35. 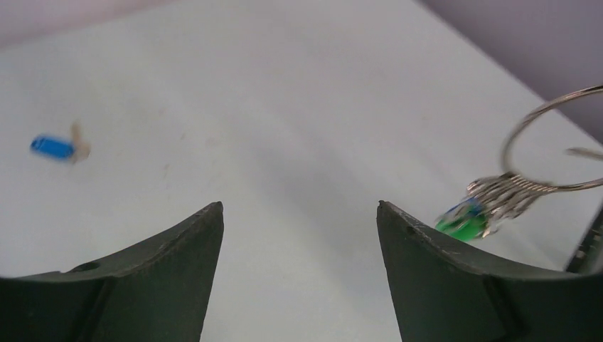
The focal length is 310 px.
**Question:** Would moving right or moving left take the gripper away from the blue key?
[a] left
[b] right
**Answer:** b

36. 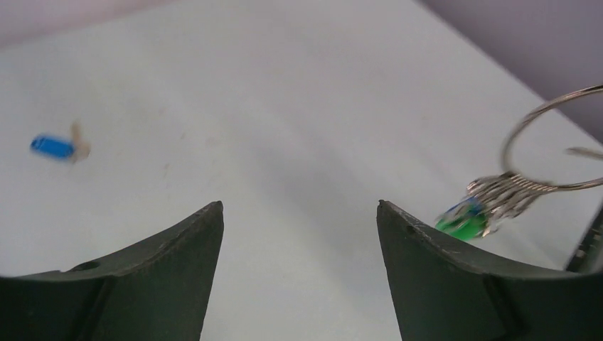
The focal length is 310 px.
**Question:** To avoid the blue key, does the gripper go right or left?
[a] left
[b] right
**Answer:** b

